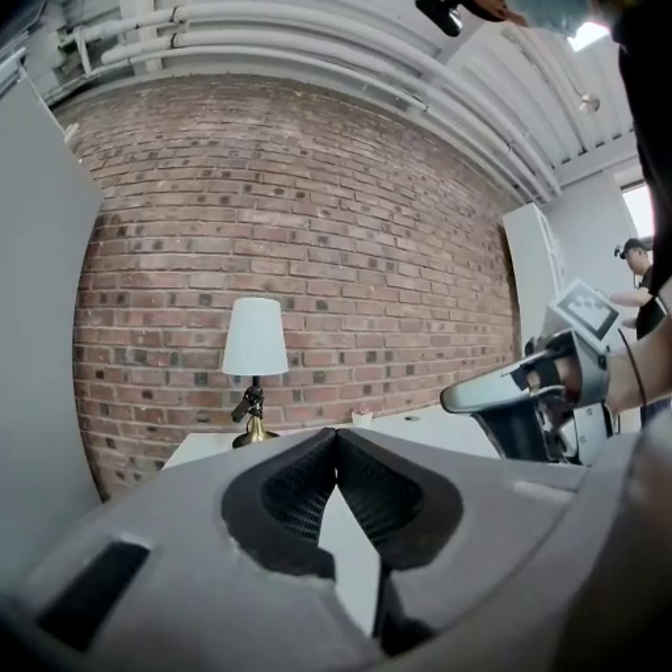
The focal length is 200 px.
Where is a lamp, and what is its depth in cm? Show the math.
Position in the image: (253, 351)
Edges: (228, 374), (288, 366)
Size in the image = sqrt((288 - 228)^2 + (374 - 366)^2) = 61 px
True size: about 13.6 cm
Depth = focal length * true size / size in the image = 200 * 13.6 / 61 = 44.6 cm
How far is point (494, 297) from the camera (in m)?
1.025
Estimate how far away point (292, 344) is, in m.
0.612
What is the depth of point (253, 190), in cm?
59.0
